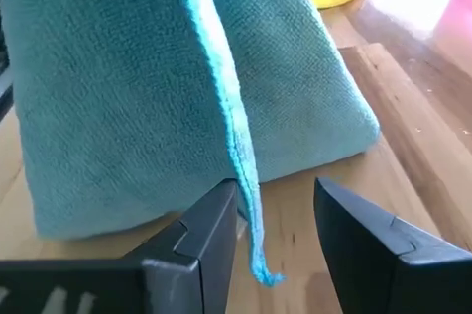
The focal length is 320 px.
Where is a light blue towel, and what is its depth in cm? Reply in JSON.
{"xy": [129, 42], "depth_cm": 12.0}
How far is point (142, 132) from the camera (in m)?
0.14
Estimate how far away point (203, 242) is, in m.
0.06
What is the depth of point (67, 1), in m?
0.11
